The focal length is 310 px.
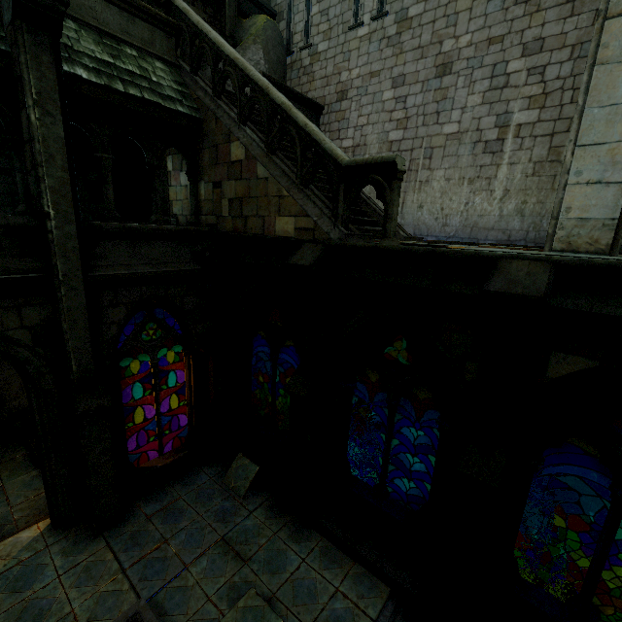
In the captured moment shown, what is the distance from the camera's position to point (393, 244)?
4.86 m

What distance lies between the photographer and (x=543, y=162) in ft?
25.7

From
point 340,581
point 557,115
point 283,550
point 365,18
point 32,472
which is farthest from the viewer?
point 365,18

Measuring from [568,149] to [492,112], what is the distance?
4965 millimetres

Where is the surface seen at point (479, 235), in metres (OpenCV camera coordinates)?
(4.77, -2.13, 8.80)

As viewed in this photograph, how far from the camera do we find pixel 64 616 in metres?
5.14

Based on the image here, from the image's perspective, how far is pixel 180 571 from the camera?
19.3 ft

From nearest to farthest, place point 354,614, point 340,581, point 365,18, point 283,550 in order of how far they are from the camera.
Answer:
1. point 354,614
2. point 340,581
3. point 283,550
4. point 365,18

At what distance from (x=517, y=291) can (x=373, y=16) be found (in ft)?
38.7

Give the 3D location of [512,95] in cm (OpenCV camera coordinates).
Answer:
(530, -566, 817)

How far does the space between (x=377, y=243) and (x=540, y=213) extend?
18.4ft

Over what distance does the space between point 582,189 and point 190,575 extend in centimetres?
936

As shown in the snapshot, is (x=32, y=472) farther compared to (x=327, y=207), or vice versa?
(x=32, y=472)

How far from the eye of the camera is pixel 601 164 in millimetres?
4484

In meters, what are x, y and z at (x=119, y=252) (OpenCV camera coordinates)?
(-3.86, -1.18, 6.25)

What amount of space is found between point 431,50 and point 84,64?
30.4 feet

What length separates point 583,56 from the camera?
7.30 metres

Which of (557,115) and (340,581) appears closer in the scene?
(340,581)

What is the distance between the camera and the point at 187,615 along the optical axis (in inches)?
207

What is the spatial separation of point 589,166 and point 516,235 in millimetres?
3948

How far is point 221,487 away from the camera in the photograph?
7883mm

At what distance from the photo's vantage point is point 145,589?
5.58 metres

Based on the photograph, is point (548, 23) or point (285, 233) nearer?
point (285, 233)
